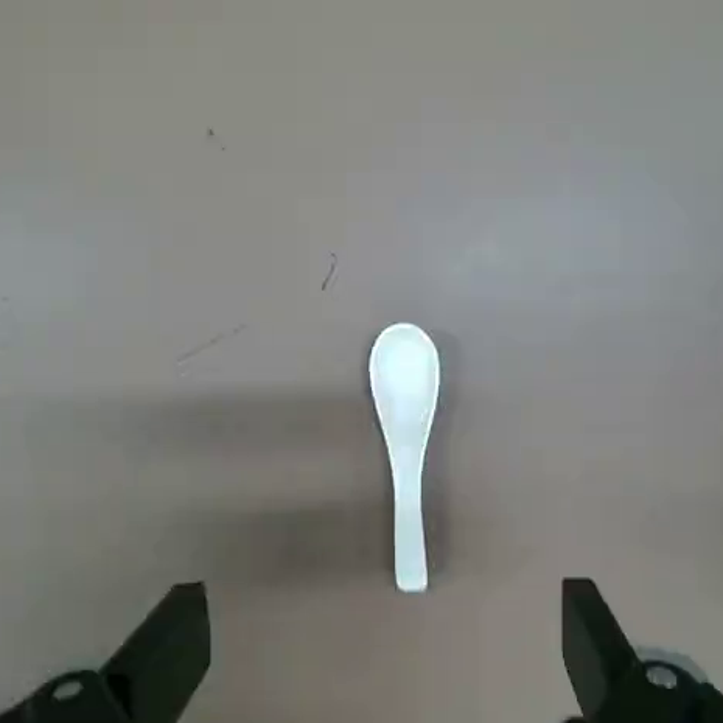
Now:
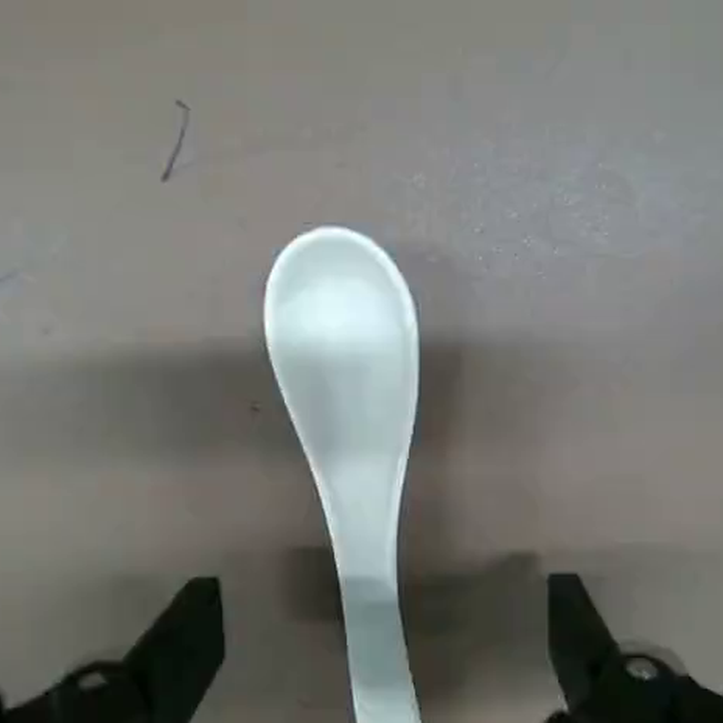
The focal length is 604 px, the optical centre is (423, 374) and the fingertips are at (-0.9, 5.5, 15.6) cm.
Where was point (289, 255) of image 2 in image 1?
[384, 335]
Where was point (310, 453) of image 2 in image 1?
[386, 435]
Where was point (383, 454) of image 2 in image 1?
[419, 438]
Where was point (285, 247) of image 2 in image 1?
[382, 331]
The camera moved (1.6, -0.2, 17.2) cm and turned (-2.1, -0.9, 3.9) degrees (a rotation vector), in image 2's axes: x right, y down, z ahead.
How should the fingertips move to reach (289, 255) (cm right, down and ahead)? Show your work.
Same point in image 1: (384, 335)
Lens distortion: small
Without the rotation = (384, 335) rotated by (2.1, 0.9, -3.9) degrees = (390, 315)
Parallax in x = 390 − 289 = 101 px
Pixels from centre = 390 − 423 = -33 px
Depth = (focal length × move right − pixels from centre × move ahead) / parallax = (604 × 1.6 − (-33) × 17.2) / 101 = (966.4 − (-567.6)) / 101 = 1534 / 101 = 15.2 cm
Right of the camera = (x − centre x) × depth / focal length = (289 − 423) × 15.2 / 604 = -3.4 cm
Down from the camera = (y − centre y) × depth / focal length = (255 − 374) × 15.2 / 604 = -3.0 cm
Offset = (right, down, depth) − fingertips = (-3.4, -3.0, 15.2) − (-0.9, 5.5, 15.6) = (-2.5, -8.5, -0.4) cm
Would closing now pinch that exact spot? no
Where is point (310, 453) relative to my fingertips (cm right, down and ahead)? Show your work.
Same point in image 1: (386, 435)
Lens distortion: small
Without the rotation = (386, 435) rotated by (2.1, 0.9, -3.9) degrees = (399, 415)
Parallax in x = 399 − 310 = 89 px
Pixels from centre = 399 − 423 = -24 px
Depth = (focal length × move right − pixels from centre × move ahead) / parallax = (604 × 1.6 − (-24) × 17.2) / 89 = (966.4 − (-412.8)) / 89 = 1379.2 / 89 = 15.5 cm
Right of the camera = (x − centre x) × depth / focal length = (310 − 423) × 15.5 / 604 = -2.9 cm
Down from the camera = (y − centre y) × depth / focal length = (453 − 374) × 15.5 / 604 = 2.0 cm
Offset = (right, down, depth) − fingertips = (-2.9, 2.0, 15.5) − (-0.9, 5.5, 15.6) = (-2.0, -3.5, -0.1) cm
Would closing now pinch that exact spot? no
